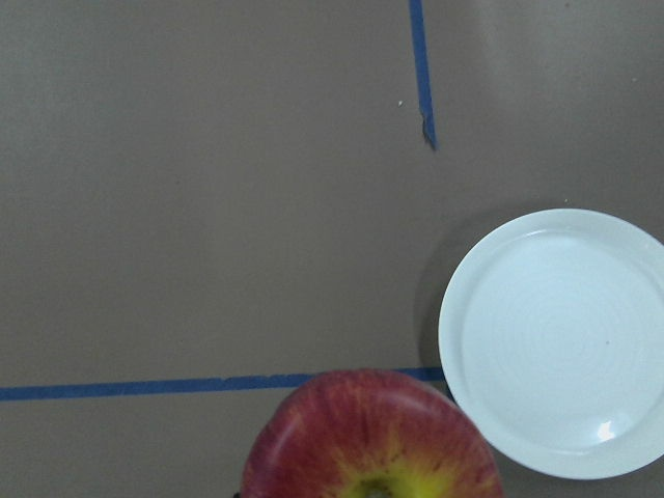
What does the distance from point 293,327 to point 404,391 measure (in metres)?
0.209

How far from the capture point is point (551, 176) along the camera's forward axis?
0.365 m

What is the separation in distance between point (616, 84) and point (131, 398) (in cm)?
43.8

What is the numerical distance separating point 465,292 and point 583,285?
0.086 meters

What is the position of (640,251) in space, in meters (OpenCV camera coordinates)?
(0.219, 0.000, 0.343)

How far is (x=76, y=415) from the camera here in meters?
0.355

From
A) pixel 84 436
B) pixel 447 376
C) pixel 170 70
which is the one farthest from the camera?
pixel 170 70

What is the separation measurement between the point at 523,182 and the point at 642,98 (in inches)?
4.55

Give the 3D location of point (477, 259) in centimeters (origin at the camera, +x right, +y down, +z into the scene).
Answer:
(10.3, 0.6, 34.3)

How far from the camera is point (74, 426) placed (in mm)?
354

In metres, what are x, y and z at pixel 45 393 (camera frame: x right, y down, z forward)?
(-0.214, 0.106, 0.359)

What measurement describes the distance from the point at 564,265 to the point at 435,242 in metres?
0.094

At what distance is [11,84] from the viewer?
391 mm

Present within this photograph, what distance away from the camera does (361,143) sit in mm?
373

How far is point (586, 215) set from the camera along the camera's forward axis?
342 millimetres

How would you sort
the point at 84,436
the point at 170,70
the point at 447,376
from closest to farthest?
the point at 447,376 < the point at 84,436 < the point at 170,70

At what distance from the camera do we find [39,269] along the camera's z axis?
0.371m

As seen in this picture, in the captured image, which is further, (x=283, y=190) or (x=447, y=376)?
(x=283, y=190)

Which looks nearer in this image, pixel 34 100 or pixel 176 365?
pixel 176 365

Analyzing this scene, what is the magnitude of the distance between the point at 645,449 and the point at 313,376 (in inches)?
9.17

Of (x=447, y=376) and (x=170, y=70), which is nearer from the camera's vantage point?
(x=447, y=376)

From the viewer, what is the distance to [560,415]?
1.107 ft

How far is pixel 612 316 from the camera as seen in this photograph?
0.345 meters
